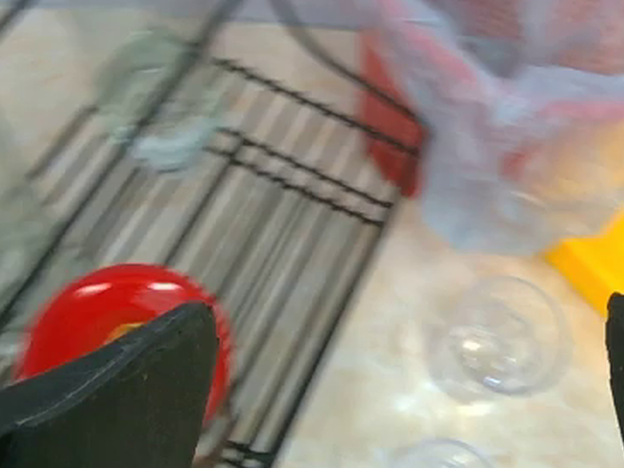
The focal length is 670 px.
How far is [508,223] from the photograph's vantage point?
1.333 feet

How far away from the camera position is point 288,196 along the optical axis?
562mm

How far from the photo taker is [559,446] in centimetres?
50.2

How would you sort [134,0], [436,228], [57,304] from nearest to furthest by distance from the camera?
[57,304] < [134,0] < [436,228]

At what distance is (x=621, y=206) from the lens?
387mm

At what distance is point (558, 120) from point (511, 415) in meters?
0.258

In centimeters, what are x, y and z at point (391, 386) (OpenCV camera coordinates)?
(6.2, 11.7, 51.0)

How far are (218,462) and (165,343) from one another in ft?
1.223

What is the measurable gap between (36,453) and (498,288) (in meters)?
0.505

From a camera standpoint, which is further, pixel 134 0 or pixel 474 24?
pixel 474 24

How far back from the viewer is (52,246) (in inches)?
10.82

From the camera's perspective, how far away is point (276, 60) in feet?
2.038

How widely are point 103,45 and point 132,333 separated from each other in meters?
0.216

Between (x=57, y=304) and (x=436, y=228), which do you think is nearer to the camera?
(x=57, y=304)

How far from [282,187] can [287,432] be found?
0.197m

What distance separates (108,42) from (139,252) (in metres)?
0.252

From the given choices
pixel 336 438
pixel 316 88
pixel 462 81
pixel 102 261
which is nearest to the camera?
pixel 462 81

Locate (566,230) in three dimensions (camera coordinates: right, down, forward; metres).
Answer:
(0.158, -0.002, 0.399)

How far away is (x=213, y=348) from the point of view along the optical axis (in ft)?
0.498

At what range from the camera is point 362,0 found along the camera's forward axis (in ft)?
1.263

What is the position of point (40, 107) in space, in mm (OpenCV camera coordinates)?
(-220, -104, 579)

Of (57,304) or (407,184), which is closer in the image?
(57,304)

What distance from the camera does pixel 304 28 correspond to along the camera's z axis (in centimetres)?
63.8
